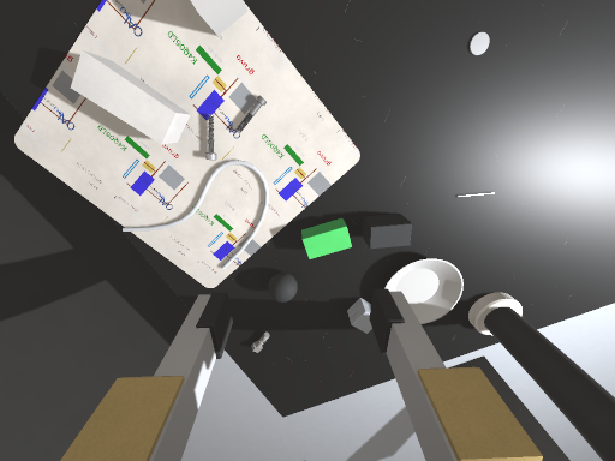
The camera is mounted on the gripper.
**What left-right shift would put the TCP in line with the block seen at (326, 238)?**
Right: 0.038 m.

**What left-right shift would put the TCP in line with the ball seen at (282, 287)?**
Left: 0.029 m.

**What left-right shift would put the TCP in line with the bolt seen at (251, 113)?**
Left: 0.061 m.

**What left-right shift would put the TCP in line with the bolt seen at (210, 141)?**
Left: 0.118 m.

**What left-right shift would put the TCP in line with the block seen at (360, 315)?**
Right: 0.103 m.

